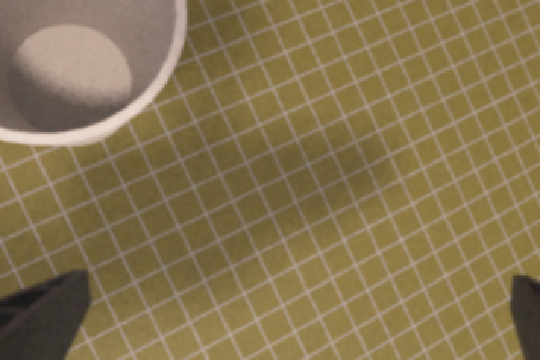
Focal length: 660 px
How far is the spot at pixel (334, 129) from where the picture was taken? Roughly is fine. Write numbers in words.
thirty-three centimetres
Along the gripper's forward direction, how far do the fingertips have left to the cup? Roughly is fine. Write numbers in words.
fourteen centimetres
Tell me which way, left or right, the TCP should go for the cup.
left
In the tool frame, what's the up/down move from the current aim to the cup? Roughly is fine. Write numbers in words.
up: four centimetres
